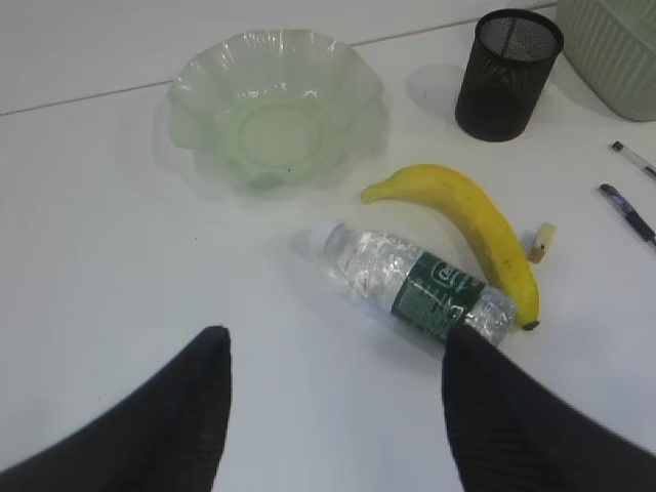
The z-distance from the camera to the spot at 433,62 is 615 mm.
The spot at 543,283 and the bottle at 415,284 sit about 137 mm from each other.
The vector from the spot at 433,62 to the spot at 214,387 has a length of 583 mm.
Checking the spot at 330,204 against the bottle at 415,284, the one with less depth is the bottle at 415,284.
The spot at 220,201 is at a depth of 504 mm.
